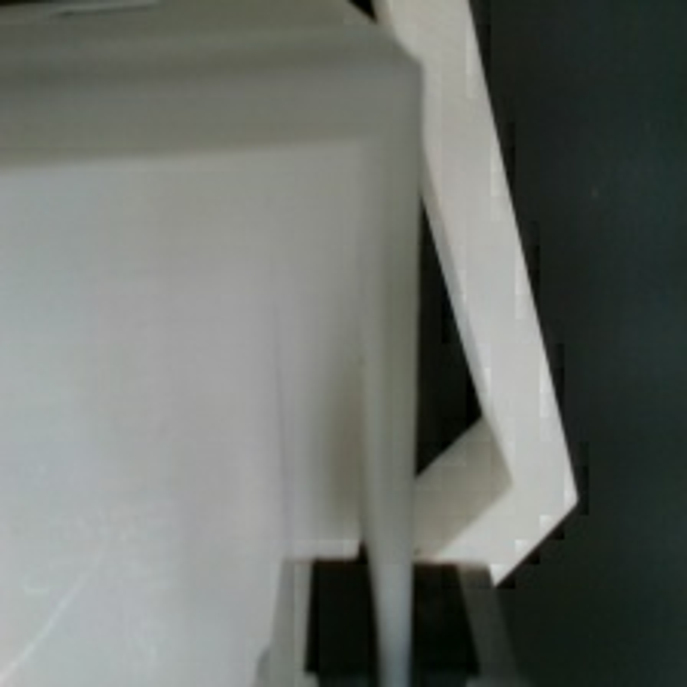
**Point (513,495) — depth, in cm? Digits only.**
18.1

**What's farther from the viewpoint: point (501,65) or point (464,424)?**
point (464,424)

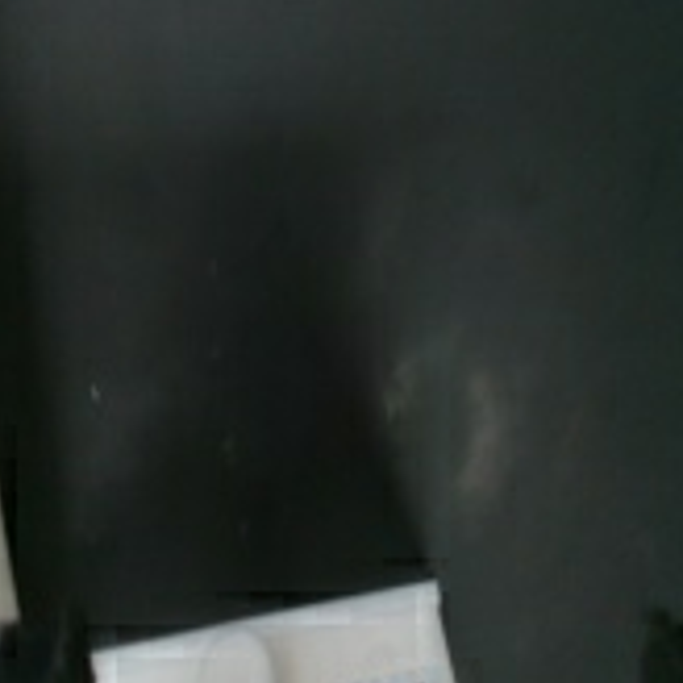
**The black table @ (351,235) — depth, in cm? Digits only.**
15.6

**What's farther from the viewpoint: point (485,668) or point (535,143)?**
point (485,668)

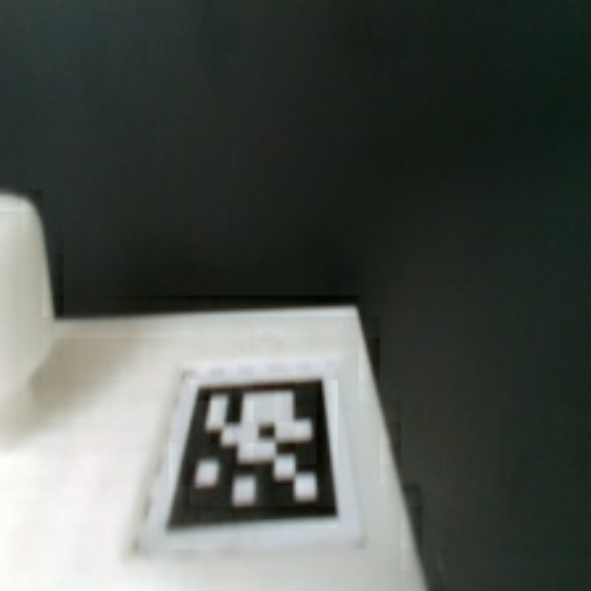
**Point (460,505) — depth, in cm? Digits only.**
11.2

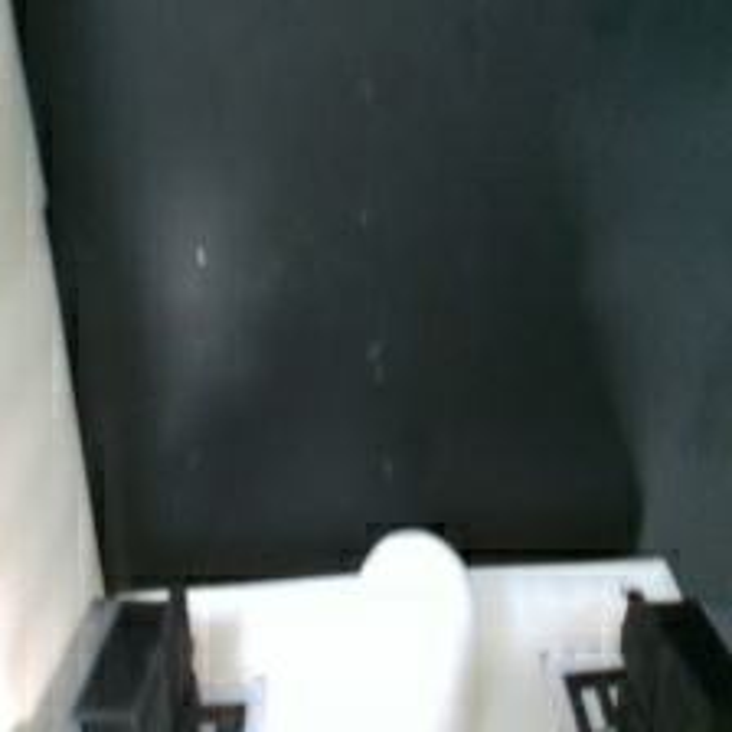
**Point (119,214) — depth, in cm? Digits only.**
8.6

